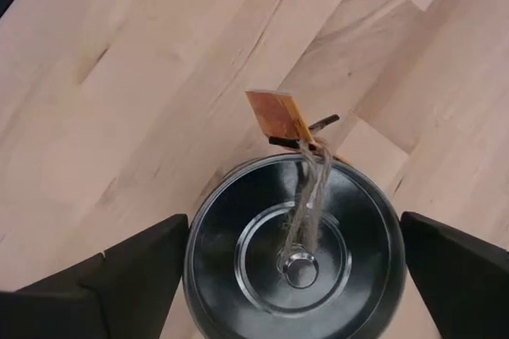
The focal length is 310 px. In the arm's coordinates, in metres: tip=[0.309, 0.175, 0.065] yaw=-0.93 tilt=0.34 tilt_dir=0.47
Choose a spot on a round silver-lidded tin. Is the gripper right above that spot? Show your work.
Round silver-lidded tin: at (305, 296)
Where the gripper would land: (296, 226)
Gap right in the picture ~ 0.002 m
Gap up in the picture ~ -0.021 m
Picture right, in the arm's axes = (cos(yaw), sin(yaw)) = (cos(-0.93), sin(-0.93)) = (0.598, -0.802)
Picture up, in the arm's axes = (-sin(yaw), cos(yaw)) = (0.802, 0.598)
Move = gap right * picture right + gap up * picture up = 0.002 * (0.598, -0.802) + (-0.021) * (0.802, 0.598) = (-0.016, -0.014) m
Goal = tip + move = (0.309, 0.175) + (-0.016, -0.014) = (0.293, 0.161) m
Distance to move = sqrt((-0.016)**2 + (-0.014)**2) = 0.021 m
Lined up (within 0.02 m)? 0.021 >= 0.02, so no
